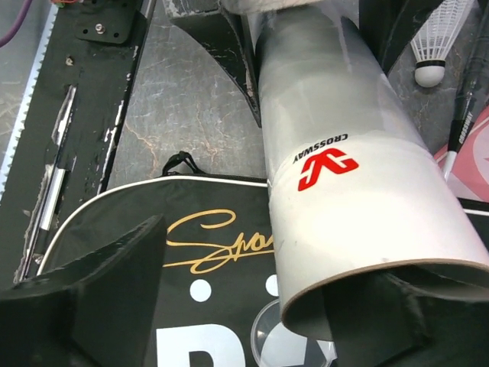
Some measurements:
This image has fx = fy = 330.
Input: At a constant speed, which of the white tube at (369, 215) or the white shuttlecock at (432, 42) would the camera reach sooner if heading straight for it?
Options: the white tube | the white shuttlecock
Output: the white tube
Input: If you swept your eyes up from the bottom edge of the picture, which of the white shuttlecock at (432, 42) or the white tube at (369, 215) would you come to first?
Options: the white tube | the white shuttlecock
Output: the white tube
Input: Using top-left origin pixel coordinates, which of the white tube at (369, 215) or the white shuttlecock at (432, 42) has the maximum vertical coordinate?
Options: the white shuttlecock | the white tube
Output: the white tube
